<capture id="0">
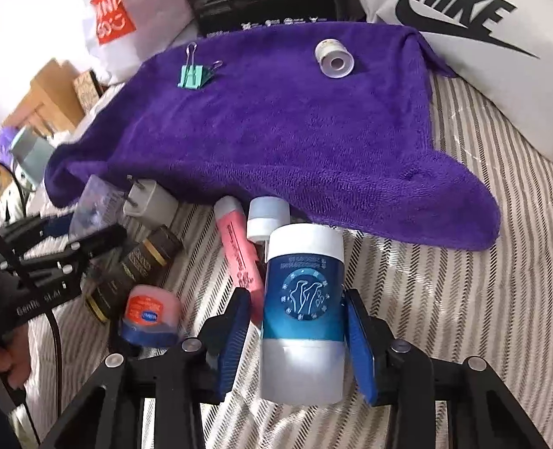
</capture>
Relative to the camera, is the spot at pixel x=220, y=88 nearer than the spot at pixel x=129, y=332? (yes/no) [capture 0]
No.

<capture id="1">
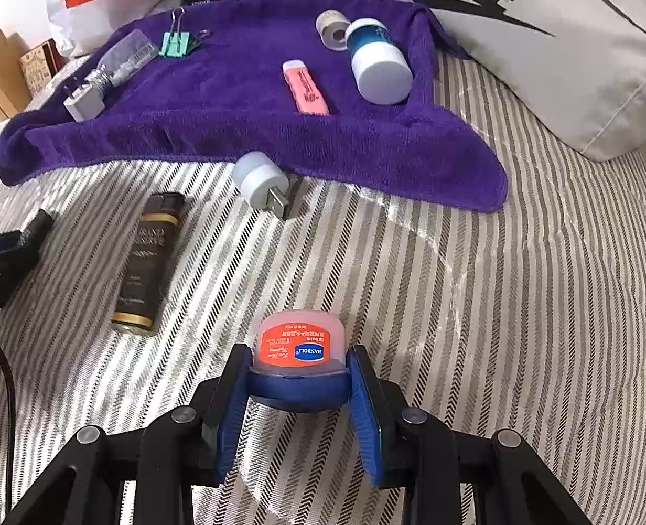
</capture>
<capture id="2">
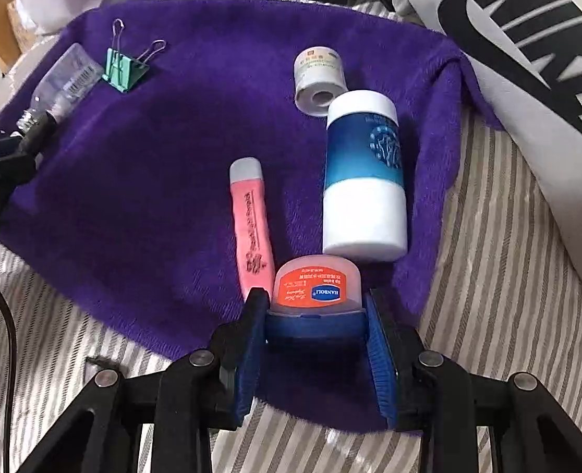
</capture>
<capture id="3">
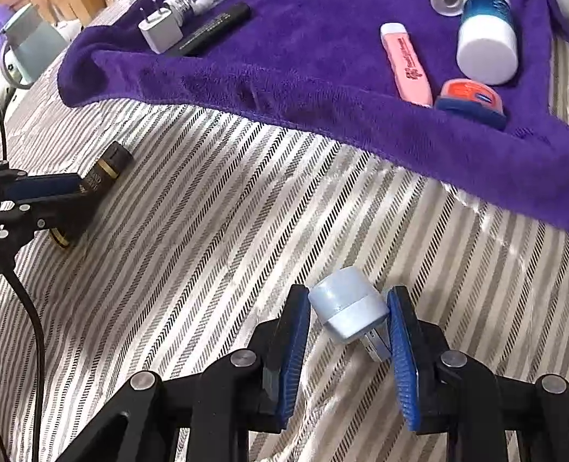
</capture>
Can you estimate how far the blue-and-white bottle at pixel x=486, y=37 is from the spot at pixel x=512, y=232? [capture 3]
10.4 cm.

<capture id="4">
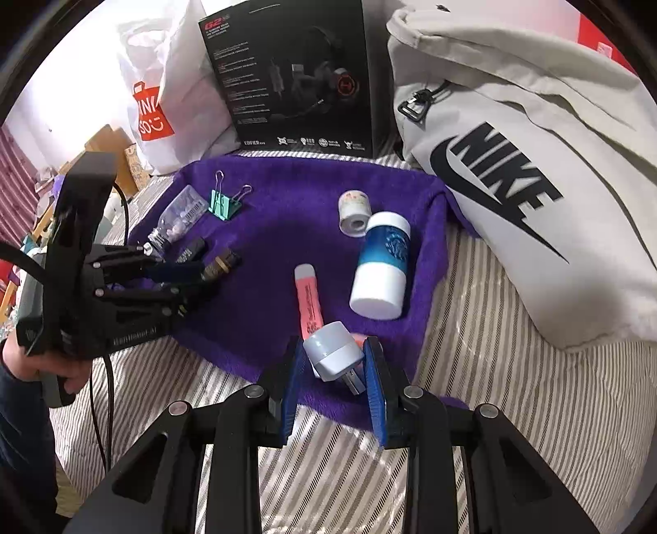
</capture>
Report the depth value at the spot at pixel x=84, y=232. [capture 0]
16.5 cm.

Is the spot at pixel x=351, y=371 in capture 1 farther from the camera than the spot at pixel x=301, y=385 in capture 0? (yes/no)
Yes.

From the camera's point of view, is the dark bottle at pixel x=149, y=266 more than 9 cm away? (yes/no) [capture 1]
Yes.

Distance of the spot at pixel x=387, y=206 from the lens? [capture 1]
16.0 cm.

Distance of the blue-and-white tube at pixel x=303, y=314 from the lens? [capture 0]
8.8 cm.

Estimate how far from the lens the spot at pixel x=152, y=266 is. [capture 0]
15.0 cm.

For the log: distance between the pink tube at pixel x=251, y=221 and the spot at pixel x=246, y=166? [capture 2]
2.9 cm.

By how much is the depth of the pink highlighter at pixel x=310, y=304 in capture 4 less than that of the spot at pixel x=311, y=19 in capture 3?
3.0 cm.

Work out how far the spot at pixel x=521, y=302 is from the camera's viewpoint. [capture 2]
13.5 cm.

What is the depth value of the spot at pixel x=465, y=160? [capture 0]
14.2 cm.

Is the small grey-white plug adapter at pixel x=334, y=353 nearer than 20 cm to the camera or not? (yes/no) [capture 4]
Yes.

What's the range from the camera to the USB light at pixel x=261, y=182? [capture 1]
14.4 cm.

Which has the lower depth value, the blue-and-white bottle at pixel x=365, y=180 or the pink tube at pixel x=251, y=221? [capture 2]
The blue-and-white bottle.

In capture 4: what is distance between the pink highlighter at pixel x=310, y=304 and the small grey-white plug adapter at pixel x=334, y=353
7.9 cm.

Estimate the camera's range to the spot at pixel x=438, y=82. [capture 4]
16.7 cm.

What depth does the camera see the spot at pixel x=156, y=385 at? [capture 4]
17.6 cm.

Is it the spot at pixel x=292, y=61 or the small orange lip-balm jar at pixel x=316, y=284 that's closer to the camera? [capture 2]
The small orange lip-balm jar at pixel x=316, y=284.

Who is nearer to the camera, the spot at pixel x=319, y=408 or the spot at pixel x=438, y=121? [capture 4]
The spot at pixel x=319, y=408.

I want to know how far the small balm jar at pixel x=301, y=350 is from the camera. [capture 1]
10.6 cm.

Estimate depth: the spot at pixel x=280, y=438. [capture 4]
6.5 cm.

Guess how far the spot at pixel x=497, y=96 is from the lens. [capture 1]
20.5 cm.

